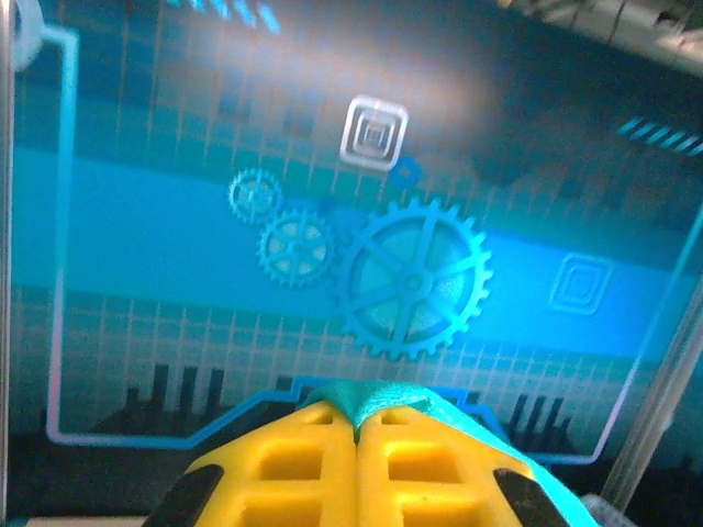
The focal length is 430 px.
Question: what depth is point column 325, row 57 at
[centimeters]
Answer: 58.7 cm

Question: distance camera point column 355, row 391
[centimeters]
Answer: 8.9 cm

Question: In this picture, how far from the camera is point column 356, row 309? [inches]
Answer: 28.1 in

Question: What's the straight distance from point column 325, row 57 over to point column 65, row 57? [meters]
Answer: 0.326 m

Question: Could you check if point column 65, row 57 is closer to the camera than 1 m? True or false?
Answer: true

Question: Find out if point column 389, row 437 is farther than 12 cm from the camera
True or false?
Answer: false

